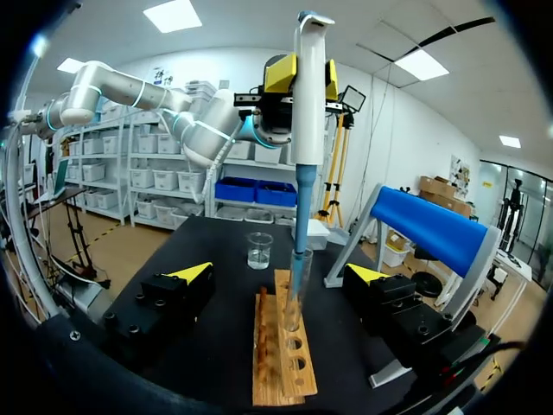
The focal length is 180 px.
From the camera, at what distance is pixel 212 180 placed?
1.820m

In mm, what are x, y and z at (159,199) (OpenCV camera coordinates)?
(-1600, -38, 2039)

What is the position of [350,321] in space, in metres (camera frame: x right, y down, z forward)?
(0.146, 0.248, 0.300)

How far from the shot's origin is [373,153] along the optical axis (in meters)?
2.429

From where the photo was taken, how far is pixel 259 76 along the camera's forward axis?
79.31 inches

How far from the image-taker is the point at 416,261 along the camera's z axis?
1932 mm

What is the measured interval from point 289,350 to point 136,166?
9.533 ft

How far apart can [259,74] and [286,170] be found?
1.393 meters

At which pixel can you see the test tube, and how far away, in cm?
[303,290], 17.8 cm

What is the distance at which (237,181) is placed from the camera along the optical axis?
2286 mm

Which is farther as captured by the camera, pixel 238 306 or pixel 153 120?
pixel 153 120

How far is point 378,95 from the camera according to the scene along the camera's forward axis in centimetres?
219.0

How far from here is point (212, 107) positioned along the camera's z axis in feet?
1.038

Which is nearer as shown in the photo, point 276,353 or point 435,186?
point 276,353

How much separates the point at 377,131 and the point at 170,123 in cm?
274.0

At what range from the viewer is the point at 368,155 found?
2.418 meters

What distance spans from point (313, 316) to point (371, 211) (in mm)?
255

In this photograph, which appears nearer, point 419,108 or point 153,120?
point 153,120
